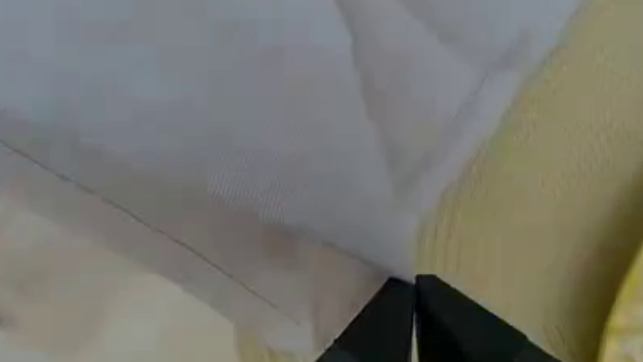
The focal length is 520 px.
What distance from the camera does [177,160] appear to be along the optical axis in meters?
0.159

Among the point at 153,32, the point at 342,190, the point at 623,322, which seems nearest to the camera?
the point at 153,32

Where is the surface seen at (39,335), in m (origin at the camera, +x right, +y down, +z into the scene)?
(-0.087, 0.048, 0.163)

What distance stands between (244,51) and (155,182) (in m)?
0.047

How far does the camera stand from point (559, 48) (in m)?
0.173

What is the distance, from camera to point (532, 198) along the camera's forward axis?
0.185 metres

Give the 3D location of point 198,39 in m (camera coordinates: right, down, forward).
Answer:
(-0.034, -0.040, 0.152)

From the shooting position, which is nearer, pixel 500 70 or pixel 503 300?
pixel 500 70

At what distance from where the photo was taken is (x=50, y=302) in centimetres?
16.2

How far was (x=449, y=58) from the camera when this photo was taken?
0.166m

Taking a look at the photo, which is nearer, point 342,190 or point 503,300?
point 342,190

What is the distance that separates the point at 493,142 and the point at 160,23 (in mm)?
112

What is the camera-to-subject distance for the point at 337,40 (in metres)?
0.159

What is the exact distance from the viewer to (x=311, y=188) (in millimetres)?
168

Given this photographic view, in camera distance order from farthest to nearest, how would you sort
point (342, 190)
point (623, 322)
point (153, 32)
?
point (623, 322), point (342, 190), point (153, 32)

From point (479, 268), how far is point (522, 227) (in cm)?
2.2

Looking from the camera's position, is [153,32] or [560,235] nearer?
[153,32]

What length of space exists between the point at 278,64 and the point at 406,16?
4.2 cm

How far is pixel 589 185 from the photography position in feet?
0.617

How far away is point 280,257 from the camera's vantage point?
6.75 inches

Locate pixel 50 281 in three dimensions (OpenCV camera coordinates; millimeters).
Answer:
(-81, 30, 160)

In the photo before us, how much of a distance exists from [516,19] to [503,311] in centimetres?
10.7

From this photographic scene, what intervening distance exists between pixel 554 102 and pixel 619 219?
0.058 metres
